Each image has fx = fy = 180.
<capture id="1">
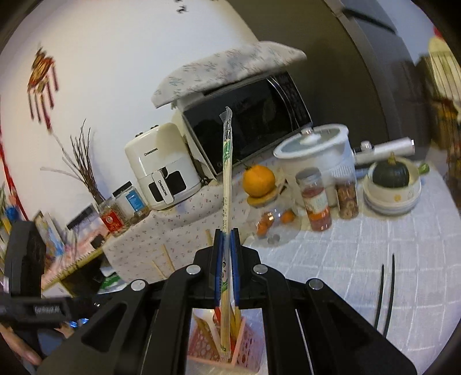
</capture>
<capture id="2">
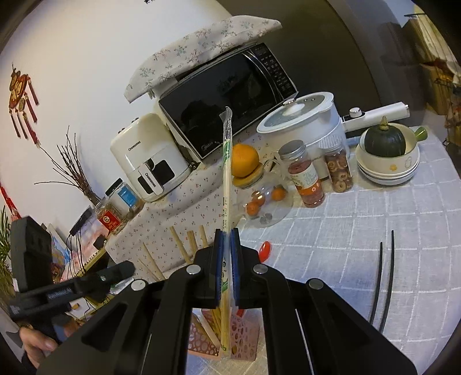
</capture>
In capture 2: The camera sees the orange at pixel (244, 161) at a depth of 370 millimeters.
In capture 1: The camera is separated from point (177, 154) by 617 millimeters.
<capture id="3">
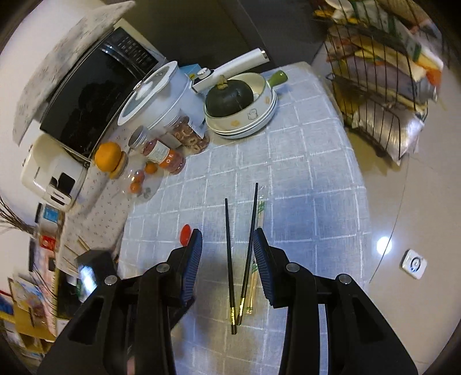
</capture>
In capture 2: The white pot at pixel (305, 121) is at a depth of 324 millimeters.
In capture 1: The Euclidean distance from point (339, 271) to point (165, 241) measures 576 millimeters.
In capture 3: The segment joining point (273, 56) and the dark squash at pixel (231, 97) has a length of 377 millimeters.
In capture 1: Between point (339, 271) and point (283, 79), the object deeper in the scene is point (283, 79).
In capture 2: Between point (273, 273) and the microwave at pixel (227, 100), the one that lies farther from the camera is the microwave at pixel (227, 100).
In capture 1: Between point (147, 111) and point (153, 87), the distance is 134 millimeters.
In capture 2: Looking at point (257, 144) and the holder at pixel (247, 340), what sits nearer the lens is the holder at pixel (247, 340).
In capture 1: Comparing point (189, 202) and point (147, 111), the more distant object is point (147, 111).
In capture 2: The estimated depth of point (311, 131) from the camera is 332 millimeters.
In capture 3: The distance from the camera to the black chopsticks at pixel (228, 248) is 294 millimeters.
